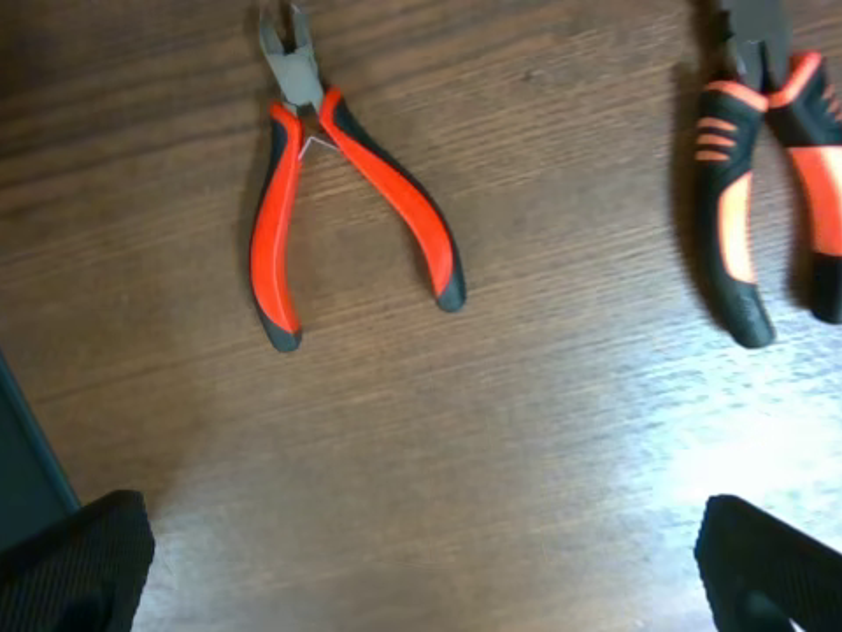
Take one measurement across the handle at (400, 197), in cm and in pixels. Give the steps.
Physical size ≈ 8.2 cm
Edge pixels: (329, 89), (466, 299)
Size in pixels = √((466 - 329)² + (299 - 89)²) = 251 px
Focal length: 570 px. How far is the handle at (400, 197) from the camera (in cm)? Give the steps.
Distance = focal length · physical size / size in pixels = 570 · 8.2 / 251 = 18.6 cm
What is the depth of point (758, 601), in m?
0.08
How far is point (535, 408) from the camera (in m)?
0.22
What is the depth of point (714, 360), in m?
0.21
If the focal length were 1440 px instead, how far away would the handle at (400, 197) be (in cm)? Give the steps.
Distance = focal length · physical size / size in pixels = 1440 · 8.2 / 251 = 47.0 cm
